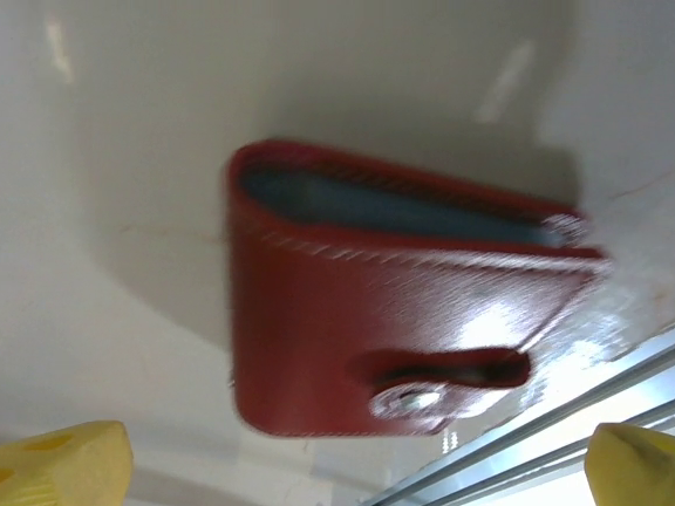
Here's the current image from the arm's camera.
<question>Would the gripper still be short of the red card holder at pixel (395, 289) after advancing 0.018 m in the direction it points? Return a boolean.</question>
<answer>false</answer>
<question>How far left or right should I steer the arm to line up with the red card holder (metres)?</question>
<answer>right 0.007 m</answer>
